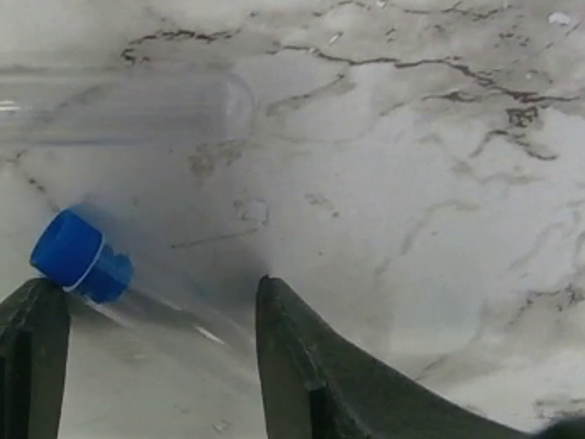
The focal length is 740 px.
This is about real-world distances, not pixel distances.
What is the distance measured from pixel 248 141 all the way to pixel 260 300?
0.031m

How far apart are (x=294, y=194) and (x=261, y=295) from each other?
20 millimetres

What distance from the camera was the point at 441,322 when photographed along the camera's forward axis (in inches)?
6.45

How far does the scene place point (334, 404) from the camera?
0.275 feet

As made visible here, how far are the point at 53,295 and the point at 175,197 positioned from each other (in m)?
0.029

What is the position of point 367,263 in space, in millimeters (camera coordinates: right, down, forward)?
(14, 9, 153)

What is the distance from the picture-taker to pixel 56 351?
132mm

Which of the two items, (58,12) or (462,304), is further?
(462,304)

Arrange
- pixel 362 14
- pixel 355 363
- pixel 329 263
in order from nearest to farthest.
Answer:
pixel 355 363
pixel 362 14
pixel 329 263

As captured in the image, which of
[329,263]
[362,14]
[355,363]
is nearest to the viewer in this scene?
[355,363]

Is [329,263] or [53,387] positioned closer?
[53,387]

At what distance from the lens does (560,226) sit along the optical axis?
15.4 cm

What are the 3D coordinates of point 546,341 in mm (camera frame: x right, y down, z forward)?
(54, 26, 170)

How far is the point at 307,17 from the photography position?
4.87 inches

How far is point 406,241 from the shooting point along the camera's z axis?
15.1cm

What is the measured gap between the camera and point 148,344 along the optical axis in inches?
6.19

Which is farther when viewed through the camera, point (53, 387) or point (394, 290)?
point (394, 290)

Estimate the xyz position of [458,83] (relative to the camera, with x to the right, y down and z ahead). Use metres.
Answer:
(0.029, -0.024, 0.134)

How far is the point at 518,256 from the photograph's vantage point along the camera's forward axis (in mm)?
157

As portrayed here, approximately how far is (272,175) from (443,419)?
68mm

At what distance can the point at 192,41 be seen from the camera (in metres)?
0.123

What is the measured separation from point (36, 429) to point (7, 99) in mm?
56

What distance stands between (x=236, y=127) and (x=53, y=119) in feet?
0.108
